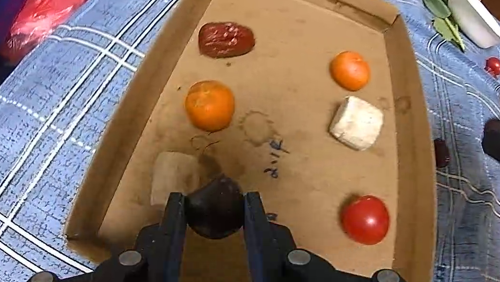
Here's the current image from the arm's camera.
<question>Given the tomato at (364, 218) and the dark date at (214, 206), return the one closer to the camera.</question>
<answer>It's the dark date.</answer>
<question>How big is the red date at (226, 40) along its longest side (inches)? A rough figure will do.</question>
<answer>2 inches, roughly.</answer>
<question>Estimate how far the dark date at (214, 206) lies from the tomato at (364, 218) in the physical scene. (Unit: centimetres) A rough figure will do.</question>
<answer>Straight line: 10 centimetres.</answer>
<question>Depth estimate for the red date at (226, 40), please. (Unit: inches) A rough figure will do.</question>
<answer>I'd estimate 9 inches.</answer>
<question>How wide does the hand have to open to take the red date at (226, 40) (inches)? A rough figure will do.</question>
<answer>Best guess: 1 inch.</answer>
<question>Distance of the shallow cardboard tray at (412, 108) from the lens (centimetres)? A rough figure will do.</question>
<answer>21 centimetres, roughly.</answer>
